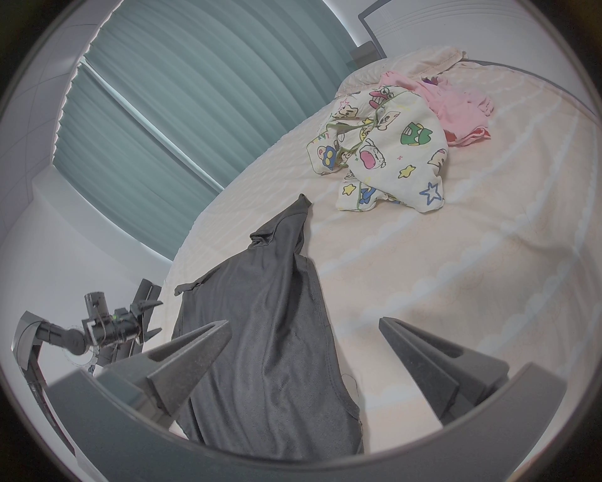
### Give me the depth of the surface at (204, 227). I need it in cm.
The camera is 85.6 centimeters from the surface at (204, 227).

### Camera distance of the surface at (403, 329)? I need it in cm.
It's about 7.0 centimeters away.

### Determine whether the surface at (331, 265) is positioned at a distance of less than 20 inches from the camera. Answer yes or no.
Yes

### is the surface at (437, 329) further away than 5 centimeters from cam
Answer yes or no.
Yes

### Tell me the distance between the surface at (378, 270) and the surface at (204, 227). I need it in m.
Just about 0.947 meters.

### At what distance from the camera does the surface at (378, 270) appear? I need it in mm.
The depth is 166 millimeters.

